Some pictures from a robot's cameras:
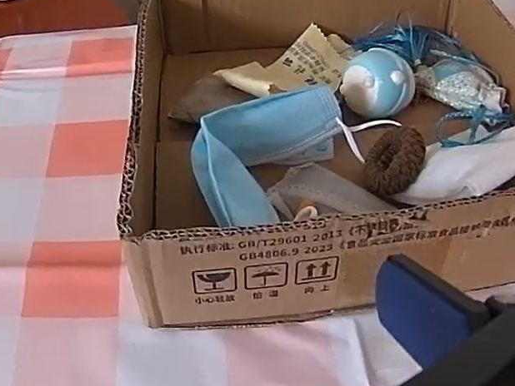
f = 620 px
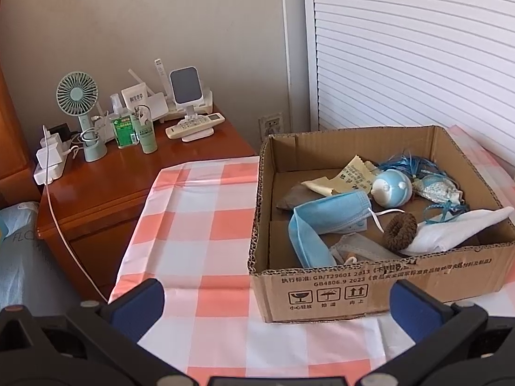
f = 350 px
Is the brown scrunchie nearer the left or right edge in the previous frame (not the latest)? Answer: Right
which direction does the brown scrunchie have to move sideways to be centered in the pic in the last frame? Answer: Left
